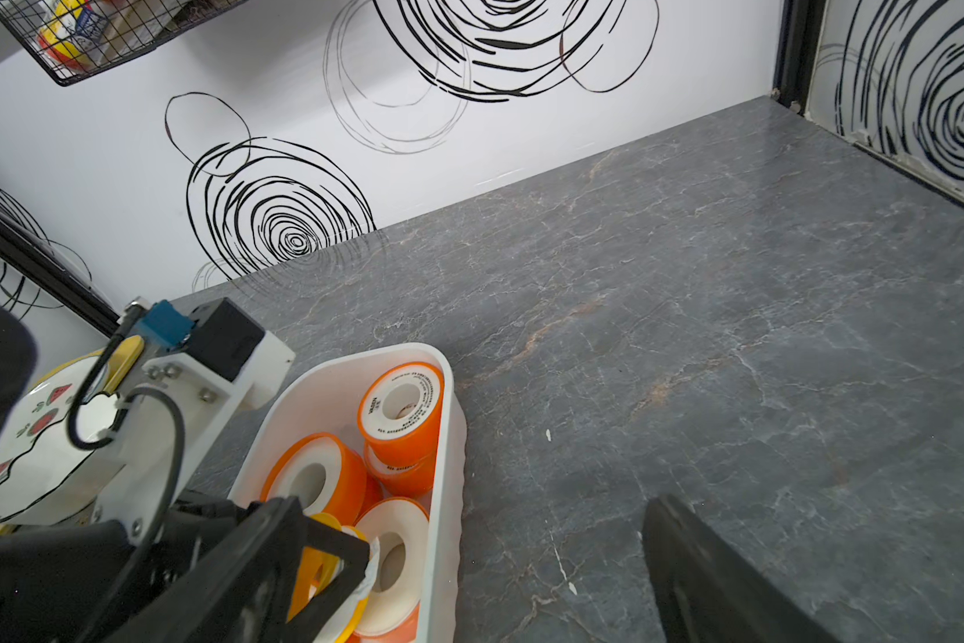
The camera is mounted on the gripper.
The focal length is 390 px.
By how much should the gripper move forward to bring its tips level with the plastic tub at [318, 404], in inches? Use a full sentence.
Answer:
Moving straight along its axis, the tool tip reaches the level of the plastic tub at [318, 404] after 8.0 in.
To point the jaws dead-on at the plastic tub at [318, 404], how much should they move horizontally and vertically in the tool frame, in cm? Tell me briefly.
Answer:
It's 13.7 cm left and 14.7 cm down.
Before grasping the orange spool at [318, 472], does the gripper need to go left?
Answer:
Yes.
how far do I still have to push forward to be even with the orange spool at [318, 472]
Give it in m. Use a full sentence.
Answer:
The remaining forward travel before the fingers are even with the orange spool at [318, 472] is 0.139 m.
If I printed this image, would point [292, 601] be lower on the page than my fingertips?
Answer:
Yes.
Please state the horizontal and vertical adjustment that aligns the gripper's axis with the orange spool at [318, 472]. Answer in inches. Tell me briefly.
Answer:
You'd move 4.5 in left and 5.9 in down.
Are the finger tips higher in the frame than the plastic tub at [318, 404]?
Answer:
No.
